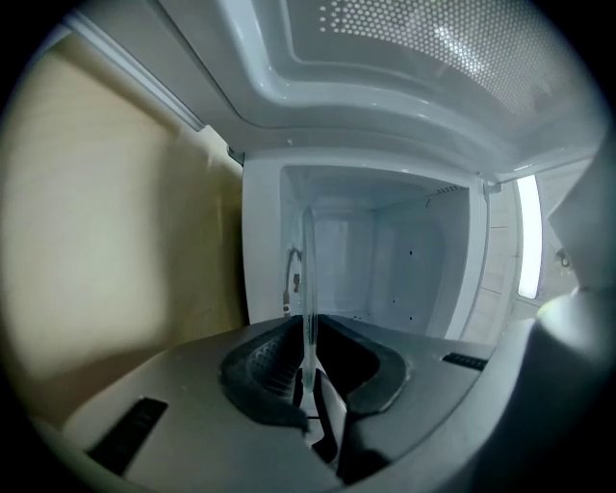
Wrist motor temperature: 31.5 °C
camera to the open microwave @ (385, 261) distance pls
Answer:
0.31 m
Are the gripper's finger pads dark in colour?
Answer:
Yes, they're black.
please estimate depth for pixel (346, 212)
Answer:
0.35 m
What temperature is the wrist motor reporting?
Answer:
31.5 °C
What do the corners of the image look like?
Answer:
The corners are dark because the wide-angle lens gives a rounded view.
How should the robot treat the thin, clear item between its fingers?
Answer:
Hold it with a gentle, steady grip and avoid knocking it against the surfaces around it.
